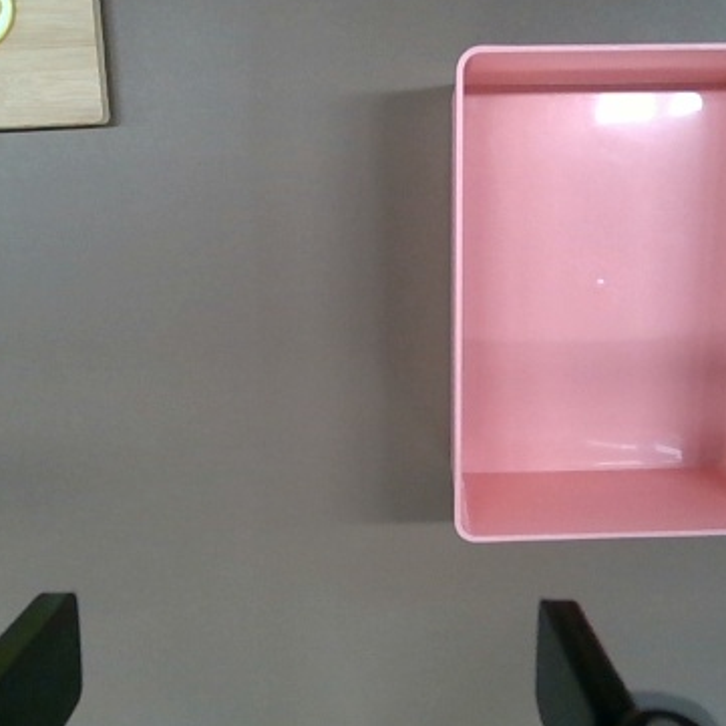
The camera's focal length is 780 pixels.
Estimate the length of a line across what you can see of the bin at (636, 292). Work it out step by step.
Physical size ~ 32.6 cm
Edge pixels: (650, 47), (650, 535)
Apparent size = 535 - 47 = 488 px
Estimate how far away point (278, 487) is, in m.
0.63
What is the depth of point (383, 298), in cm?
59.9
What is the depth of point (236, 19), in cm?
55.9
